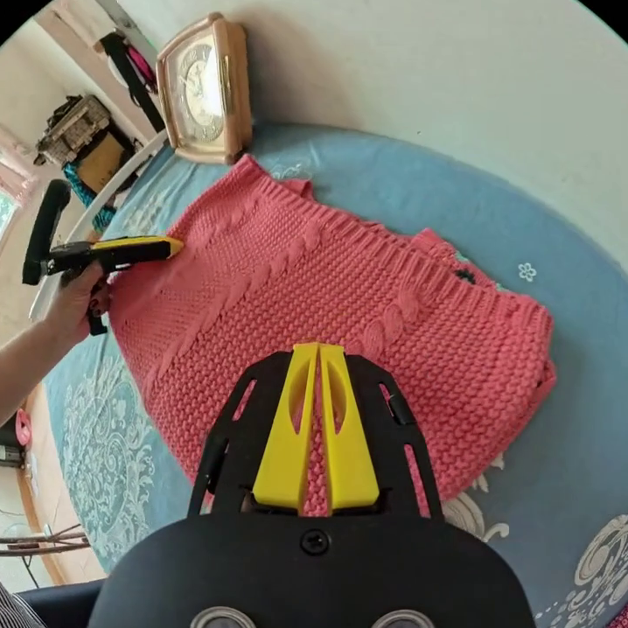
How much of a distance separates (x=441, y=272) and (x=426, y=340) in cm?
7.0

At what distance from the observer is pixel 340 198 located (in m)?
0.313

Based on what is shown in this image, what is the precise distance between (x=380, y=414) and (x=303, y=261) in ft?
0.641

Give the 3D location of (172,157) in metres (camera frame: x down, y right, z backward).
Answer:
(-0.473, -0.407, -0.585)

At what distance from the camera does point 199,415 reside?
0.593 feet

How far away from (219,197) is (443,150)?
34.4cm

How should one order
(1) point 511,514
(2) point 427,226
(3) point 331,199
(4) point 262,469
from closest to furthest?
(4) point 262,469
(1) point 511,514
(2) point 427,226
(3) point 331,199

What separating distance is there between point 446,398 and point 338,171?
0.332 meters

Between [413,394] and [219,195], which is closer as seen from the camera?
[413,394]

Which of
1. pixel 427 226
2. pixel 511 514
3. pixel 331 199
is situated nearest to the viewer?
pixel 511 514

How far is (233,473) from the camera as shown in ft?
0.188

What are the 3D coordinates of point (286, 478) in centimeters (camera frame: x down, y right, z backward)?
(4.5, -0.8, -5.7)

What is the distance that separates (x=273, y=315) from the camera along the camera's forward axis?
221 mm

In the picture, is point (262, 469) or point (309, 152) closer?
point (262, 469)

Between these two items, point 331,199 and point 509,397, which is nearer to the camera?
point 509,397

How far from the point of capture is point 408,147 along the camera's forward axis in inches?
12.67

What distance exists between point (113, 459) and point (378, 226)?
0.506 m

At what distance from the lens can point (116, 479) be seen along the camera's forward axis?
251mm

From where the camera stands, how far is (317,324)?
0.691 ft

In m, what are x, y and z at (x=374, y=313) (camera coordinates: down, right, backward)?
(-0.001, 0.052, -0.210)

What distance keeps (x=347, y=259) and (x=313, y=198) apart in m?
0.138

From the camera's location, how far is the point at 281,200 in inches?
12.34

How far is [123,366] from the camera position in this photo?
1.085 ft
